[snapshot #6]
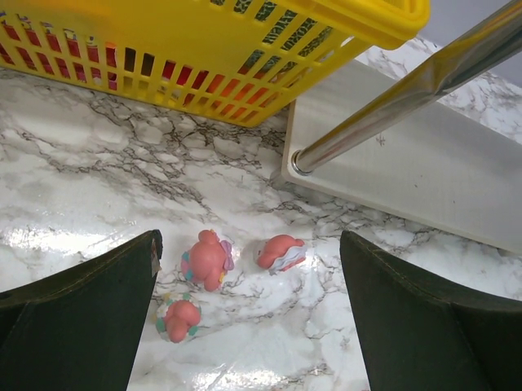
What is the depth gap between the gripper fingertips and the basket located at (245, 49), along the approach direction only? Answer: Estimated 170 mm.
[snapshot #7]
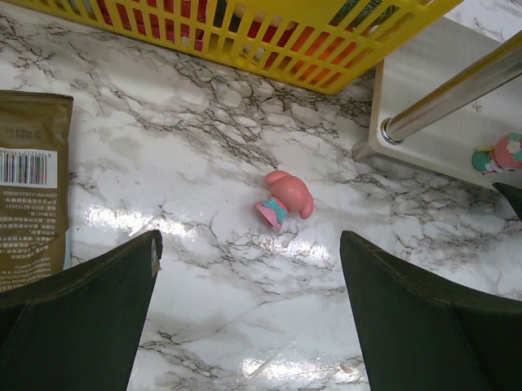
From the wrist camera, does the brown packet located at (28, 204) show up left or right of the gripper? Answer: Left, that's it.
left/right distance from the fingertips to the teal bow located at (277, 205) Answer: That's 21 mm to the right.
